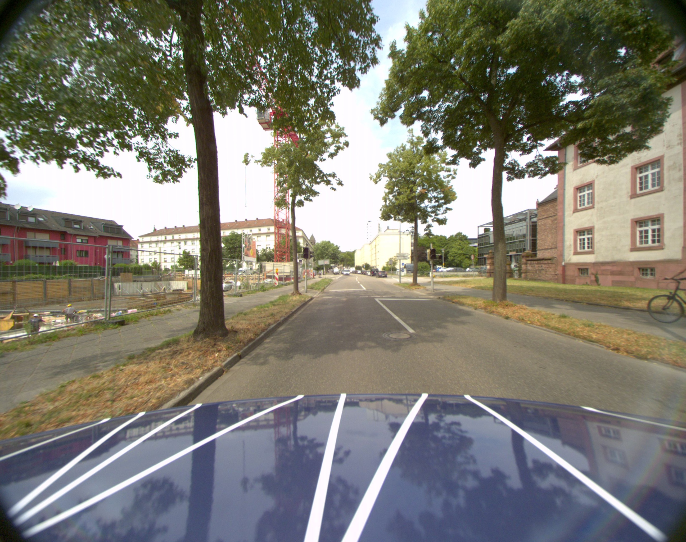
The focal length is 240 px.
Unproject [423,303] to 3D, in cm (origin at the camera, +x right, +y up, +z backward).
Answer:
(377, -142, -1147)

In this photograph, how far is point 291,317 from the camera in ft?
27.9

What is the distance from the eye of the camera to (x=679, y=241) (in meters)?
13.0

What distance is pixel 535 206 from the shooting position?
211 feet

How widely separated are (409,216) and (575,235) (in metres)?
13.0

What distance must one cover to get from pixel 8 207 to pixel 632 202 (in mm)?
81974

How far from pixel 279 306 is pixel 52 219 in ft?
213

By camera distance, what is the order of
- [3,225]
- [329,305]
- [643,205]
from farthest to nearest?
1. [3,225]
2. [643,205]
3. [329,305]

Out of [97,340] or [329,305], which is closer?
[97,340]

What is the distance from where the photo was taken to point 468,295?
42.0ft

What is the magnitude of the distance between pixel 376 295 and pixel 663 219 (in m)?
16.6

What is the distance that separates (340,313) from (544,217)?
72141 millimetres

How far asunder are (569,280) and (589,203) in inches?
233

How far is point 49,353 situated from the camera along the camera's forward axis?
14.8 ft

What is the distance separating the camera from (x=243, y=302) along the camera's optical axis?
38.2ft

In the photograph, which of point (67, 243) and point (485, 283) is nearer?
point (485, 283)

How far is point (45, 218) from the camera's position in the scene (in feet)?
148

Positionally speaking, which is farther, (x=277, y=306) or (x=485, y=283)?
(x=485, y=283)

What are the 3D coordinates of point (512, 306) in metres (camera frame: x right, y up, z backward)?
(6.07, -1.16, -8.69)

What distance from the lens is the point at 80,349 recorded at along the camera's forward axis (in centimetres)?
474

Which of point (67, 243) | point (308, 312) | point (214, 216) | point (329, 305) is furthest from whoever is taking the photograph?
point (67, 243)

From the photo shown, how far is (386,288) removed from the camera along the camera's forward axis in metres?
20.6

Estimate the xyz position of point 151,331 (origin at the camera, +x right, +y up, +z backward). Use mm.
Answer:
(-4864, -1462, -6086)
